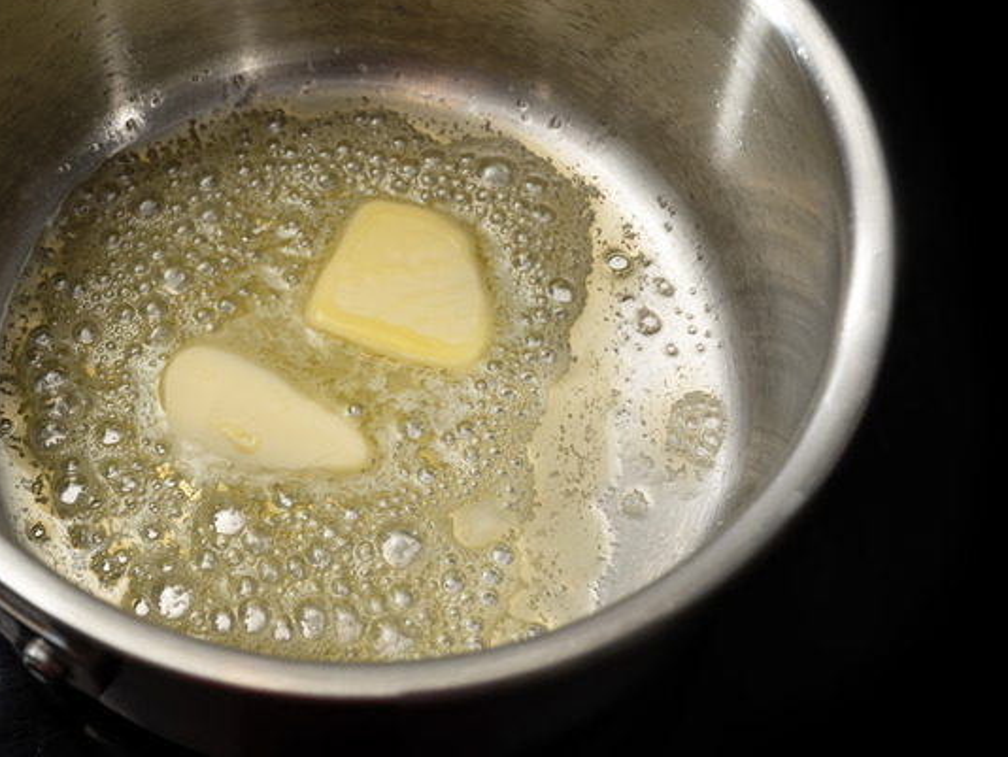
The melting butter pat at (x=255, y=414) — real length?
A. 1.4 centimeters
B. 3.1 centimeters
B
What's the depth of the melting butter pat at (x=255, y=414) in this frame?
A. 13.6 centimeters
B. 26.8 centimeters
B
